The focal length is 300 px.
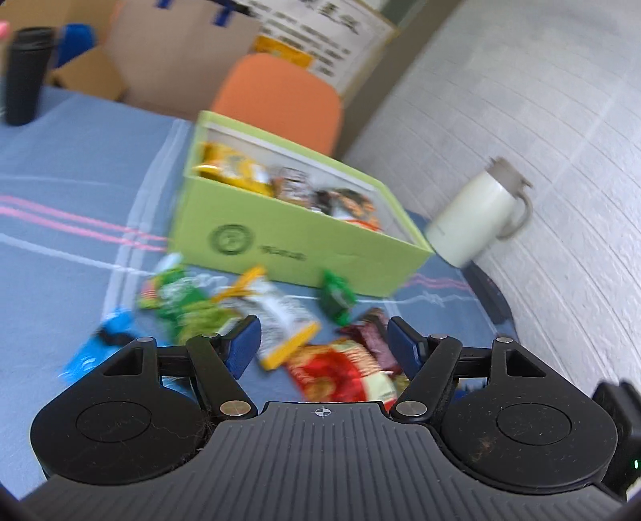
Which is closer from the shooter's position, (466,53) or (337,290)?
(337,290)

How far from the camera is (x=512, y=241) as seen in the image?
608 millimetres

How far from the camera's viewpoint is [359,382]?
0.709ft

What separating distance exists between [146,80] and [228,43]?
25.0 centimetres

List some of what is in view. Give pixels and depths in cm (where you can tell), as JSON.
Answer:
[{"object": "red packet", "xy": [333, 373], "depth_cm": 21.9}, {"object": "blue tablecloth", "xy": [72, 168]}, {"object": "green box", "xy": [289, 241], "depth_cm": 26.8}]

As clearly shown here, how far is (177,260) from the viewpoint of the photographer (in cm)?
22.0

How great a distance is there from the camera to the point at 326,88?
0.753 meters

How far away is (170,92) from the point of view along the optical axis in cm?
66.4

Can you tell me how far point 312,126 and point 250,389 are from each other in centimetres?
73.0

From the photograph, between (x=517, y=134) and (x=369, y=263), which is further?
(x=517, y=134)

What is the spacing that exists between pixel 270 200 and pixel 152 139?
0.873 feet

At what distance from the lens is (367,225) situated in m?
0.359

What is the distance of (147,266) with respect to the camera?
0.223m

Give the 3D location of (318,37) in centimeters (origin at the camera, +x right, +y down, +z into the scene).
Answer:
(-3.1, -77.2, 87.3)

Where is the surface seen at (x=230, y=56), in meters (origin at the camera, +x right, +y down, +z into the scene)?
(-0.268, -0.546, 0.674)

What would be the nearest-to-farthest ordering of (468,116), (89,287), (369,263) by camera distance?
(89,287) → (369,263) → (468,116)

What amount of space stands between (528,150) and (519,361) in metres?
0.741

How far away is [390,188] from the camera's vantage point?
100.0cm
